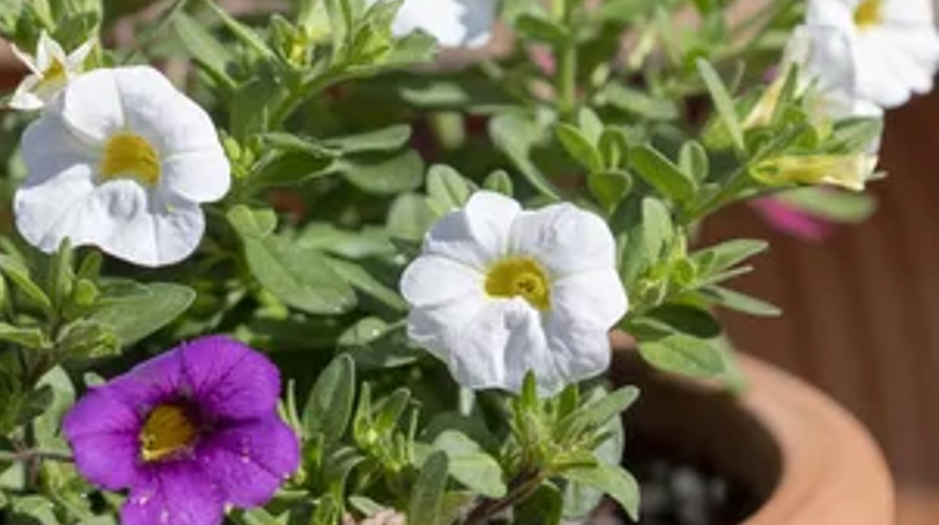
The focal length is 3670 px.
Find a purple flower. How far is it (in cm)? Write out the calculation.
Pixel: (188, 439)
Edges: (82, 473), (278, 402)
Size in the image = √((278 − 82)² + (473 − 402)²) = 208 px
Real size ≈ 2.6 cm
Depth = focal length × real size ÷ size in the image = 3670 × 2.6 ÷ 208 = 45.9 cm
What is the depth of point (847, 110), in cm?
51.7
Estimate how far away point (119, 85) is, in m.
0.467
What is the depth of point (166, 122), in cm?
46.6
